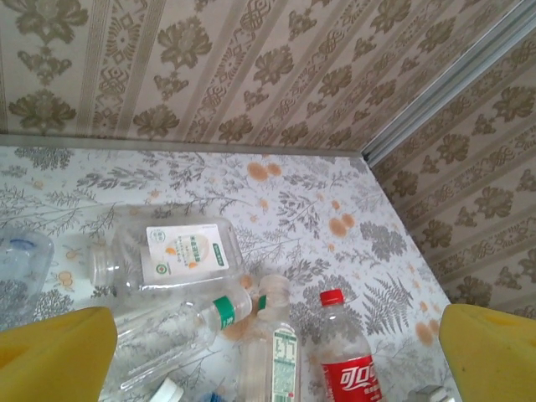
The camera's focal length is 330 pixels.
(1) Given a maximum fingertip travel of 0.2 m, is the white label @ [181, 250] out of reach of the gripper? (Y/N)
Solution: Y
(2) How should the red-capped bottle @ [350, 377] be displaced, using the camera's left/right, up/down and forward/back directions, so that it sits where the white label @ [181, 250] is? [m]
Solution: 0.19 m left, 0.14 m up, 0.01 m forward
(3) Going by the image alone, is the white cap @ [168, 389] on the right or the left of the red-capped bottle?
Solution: Left
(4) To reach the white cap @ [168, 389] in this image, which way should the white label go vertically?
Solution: Down
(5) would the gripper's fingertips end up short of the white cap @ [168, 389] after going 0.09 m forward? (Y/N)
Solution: Y
